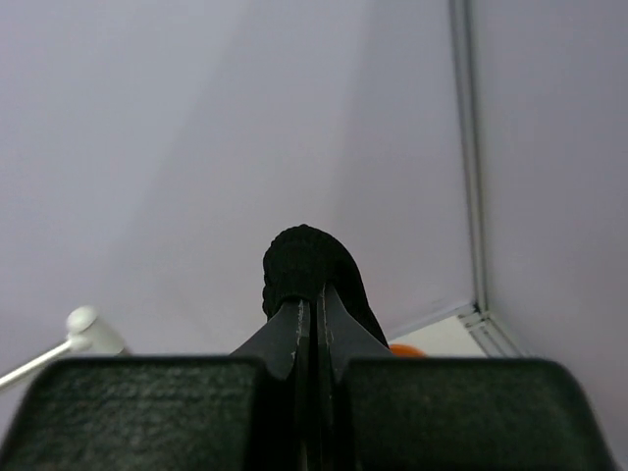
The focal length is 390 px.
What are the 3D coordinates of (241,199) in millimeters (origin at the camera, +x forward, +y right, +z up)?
(643, -127, 67)

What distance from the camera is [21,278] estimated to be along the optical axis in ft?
2.019

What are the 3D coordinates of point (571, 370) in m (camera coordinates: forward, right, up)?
(0.634, 0.423, -0.218)

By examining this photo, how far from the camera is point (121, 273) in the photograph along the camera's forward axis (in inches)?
25.88

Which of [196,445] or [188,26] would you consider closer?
[196,445]

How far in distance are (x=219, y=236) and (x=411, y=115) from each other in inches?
15.22

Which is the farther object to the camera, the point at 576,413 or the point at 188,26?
the point at 188,26

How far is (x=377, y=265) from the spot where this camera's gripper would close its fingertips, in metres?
0.656

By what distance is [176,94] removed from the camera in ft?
1.742

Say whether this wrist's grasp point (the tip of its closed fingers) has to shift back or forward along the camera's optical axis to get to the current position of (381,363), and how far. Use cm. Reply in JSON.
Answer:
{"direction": "back", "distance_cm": 11.5}

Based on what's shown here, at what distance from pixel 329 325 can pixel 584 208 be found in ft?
1.657

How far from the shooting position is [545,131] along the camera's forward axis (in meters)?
0.494

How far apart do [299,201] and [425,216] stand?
0.845ft

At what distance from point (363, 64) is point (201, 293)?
487 millimetres

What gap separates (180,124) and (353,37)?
0.920 feet

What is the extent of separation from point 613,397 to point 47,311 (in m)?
0.913

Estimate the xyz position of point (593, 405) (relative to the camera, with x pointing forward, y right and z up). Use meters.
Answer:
(0.607, 0.440, -0.265)

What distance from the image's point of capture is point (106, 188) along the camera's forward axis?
57.6 centimetres

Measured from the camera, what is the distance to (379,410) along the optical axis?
0.032 metres

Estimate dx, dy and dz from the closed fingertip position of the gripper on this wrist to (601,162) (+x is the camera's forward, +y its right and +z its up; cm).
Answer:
(28.0, 32.2, 10.7)

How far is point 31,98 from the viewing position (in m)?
0.490

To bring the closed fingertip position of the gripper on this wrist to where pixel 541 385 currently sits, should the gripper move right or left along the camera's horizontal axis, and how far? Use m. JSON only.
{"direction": "right", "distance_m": 0.021}

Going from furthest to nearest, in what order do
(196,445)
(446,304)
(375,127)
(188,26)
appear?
(446,304)
(375,127)
(188,26)
(196,445)

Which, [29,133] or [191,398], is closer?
[191,398]

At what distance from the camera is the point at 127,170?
1.869 ft

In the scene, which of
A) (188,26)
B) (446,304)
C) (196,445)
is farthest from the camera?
(446,304)

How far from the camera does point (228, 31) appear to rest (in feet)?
1.664
